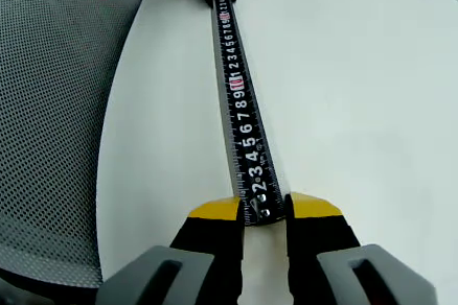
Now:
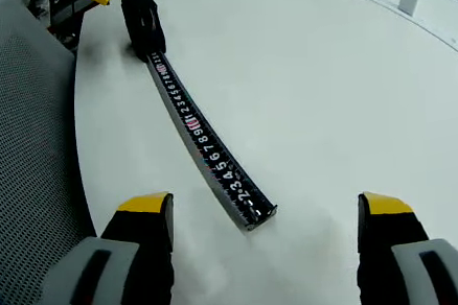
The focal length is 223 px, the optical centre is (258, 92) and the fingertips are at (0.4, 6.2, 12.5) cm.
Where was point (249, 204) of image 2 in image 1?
[260, 199]
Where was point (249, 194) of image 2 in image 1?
[265, 188]
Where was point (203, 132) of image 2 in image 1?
[244, 95]
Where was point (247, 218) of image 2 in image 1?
[250, 215]
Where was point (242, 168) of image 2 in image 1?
[270, 153]
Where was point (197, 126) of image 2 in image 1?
[239, 87]
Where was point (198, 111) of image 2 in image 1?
[247, 69]
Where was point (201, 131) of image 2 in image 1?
[242, 94]
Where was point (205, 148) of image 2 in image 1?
[239, 116]
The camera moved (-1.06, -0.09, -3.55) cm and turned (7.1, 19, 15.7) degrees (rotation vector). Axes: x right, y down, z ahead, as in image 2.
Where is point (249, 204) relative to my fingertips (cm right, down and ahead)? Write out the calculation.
In image 1: (260, 199)
Lens distortion: large, but it mostly cancels out here
Without the rotation = (260, 199) rotated by (-7.1, -19, -15.7) degrees = (219, 245)
Parallax in y = 245 - 204 = 41 px
Pixels from centre = 245 - 92 = 153 px
Depth = (focal length * move down - pixels from centre * move ahead) / parallax = (223 * (-0.09) - 153 * (-3.55)) / 41 = (-20.07 - (-543.15)) / 41 = 523.08 / 41 = 12.8 cm
Right of the camera: about -0.6 cm
Down from the camera: about 7.1 cm
From the fingertips = (right, down, depth) - fingertips = (-0.6, 7.1, 12.8) - (0.4, 6.2, 12.5) = (-1.0, 0.9, 0.3) cm
Would closing now pinch that exact spot? yes
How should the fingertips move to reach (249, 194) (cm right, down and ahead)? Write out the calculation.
In image 1: (265, 188)
Lens distortion: too large to triangulate
Estimated depth: about 14.4 cm
Right of the camera: about -0.6 cm
Down from the camera: about 7.1 cm
From the fingertips = (right, down, depth) - fingertips = (-0.6, 7.1, 14.4) - (0.4, 6.2, 12.5) = (-1.0, 0.9, 1.9) cm
Would closing now pinch that exact spot? no
